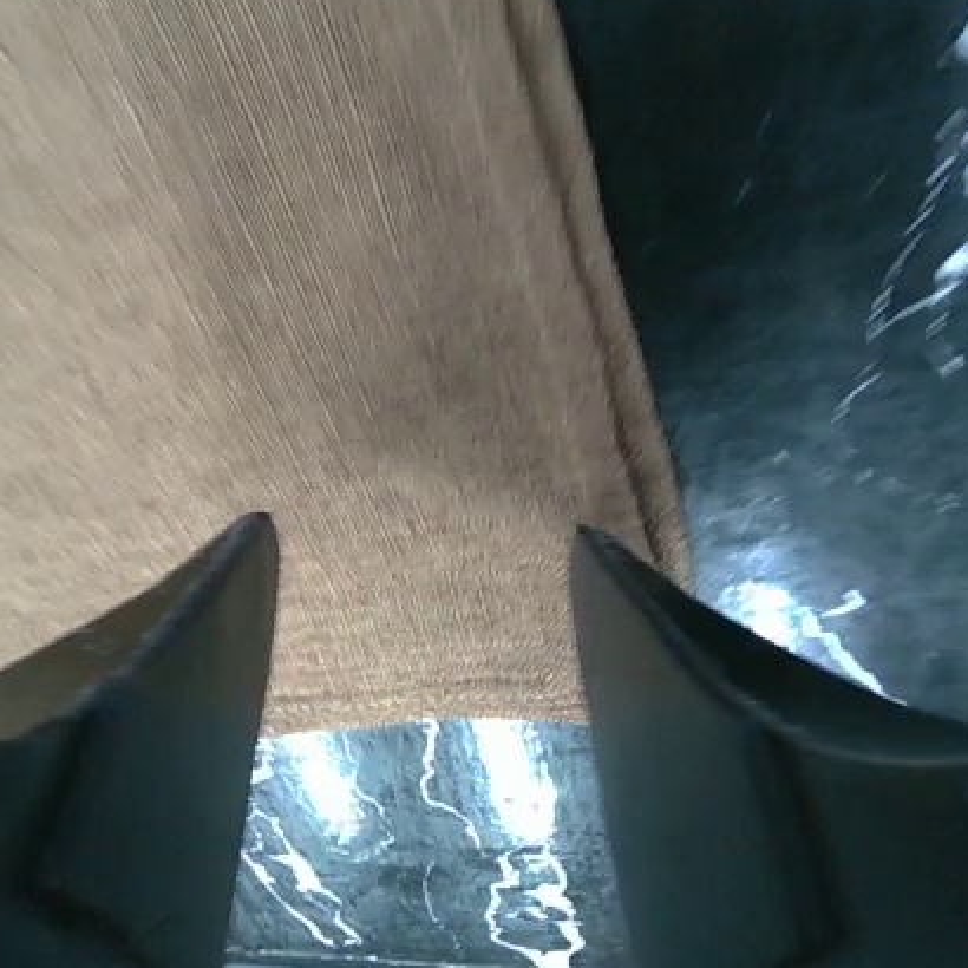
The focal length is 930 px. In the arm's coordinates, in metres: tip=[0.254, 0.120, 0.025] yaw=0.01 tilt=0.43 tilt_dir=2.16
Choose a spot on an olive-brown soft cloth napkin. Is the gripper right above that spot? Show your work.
Olive-brown soft cloth napkin: at (123, 201)
Where the gripper would land: (441, 486)
Offset right in the picture ~ -0.053 m
Offset up in the picture ~ 0.050 m
Picture right, in the arm's axes = (cos(yaw), sin(yaw)) = (cos(0.01), sin(0.01)) = (1.000, 0.010)
Picture up, in the arm's axes = (-sin(yaw), cos(yaw)) = (-0.010, 1.000)
Move = offset right * picture right + offset up * picture up = -0.053 * (1.000, 0.010) + 0.050 * (-0.010, 1.000) = (-0.053, 0.049) m
Target = tip + move = (0.254, 0.120) + (-0.053, 0.049) = (0.201, 0.169) m
Length of the move = sqrt((-0.053)**2 + 0.049**2) = 0.072 m
Lined up (within 0.02 m)? 0.072 >= 0.02, so no
